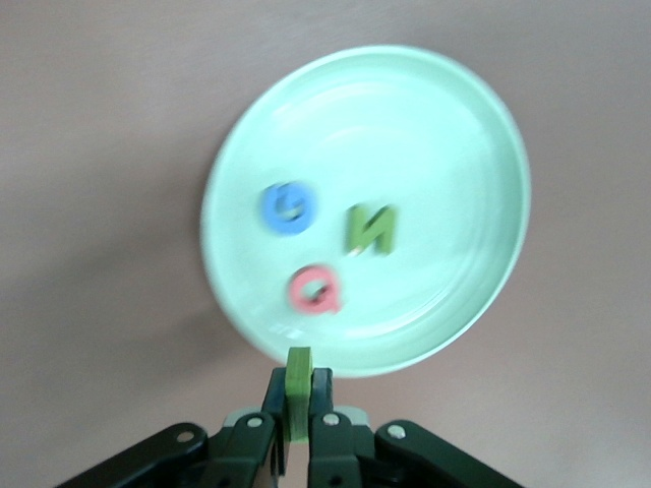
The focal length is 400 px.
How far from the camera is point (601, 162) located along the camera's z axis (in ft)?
0.919

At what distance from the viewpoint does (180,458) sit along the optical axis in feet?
0.335

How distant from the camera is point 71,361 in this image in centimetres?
23.8

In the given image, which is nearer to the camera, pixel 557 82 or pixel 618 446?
pixel 557 82

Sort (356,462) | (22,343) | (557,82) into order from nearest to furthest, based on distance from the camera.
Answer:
1. (356,462)
2. (22,343)
3. (557,82)

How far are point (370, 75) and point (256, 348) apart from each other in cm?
18.4

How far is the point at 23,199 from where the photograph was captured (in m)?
0.206

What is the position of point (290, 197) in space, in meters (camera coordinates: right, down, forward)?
(-0.022, -0.028, 0.229)

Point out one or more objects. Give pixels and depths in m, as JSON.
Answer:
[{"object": "thin green letter", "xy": [297, 390], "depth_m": 0.136}]

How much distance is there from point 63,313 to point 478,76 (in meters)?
0.287

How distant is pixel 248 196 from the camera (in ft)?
0.739

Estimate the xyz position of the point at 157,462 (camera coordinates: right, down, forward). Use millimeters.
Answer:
(-43, 54, 98)

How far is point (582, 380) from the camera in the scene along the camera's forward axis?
13.61 inches

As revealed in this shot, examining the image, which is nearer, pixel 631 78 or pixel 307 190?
pixel 307 190

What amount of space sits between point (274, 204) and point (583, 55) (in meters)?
0.221

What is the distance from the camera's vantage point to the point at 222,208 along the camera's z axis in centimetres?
21.3

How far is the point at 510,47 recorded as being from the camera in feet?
0.787

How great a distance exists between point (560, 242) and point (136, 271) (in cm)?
29.5
